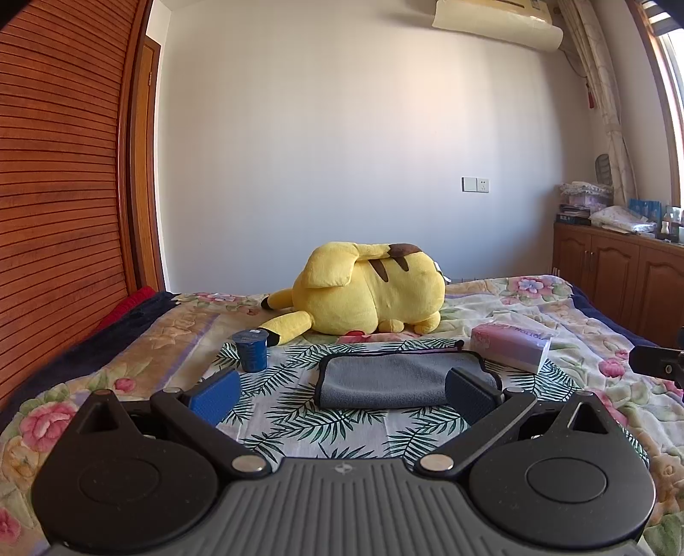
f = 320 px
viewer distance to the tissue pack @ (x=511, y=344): 21in
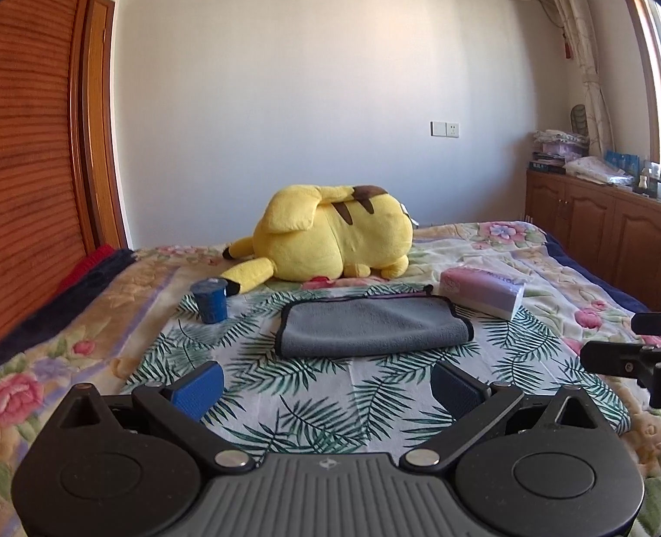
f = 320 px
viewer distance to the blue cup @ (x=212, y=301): 20in
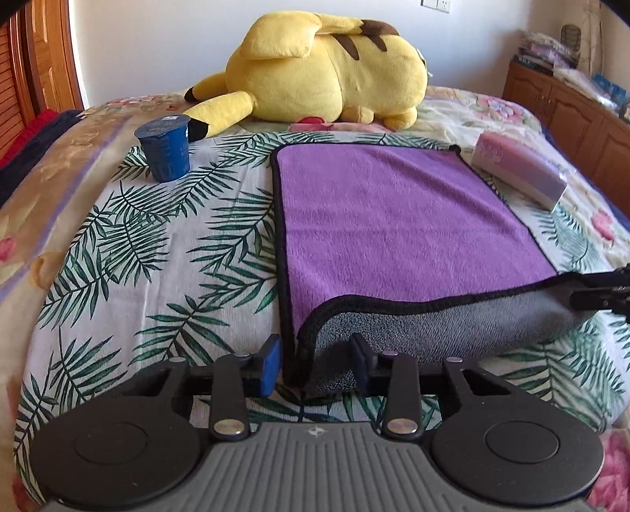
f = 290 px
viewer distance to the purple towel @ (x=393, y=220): 10in
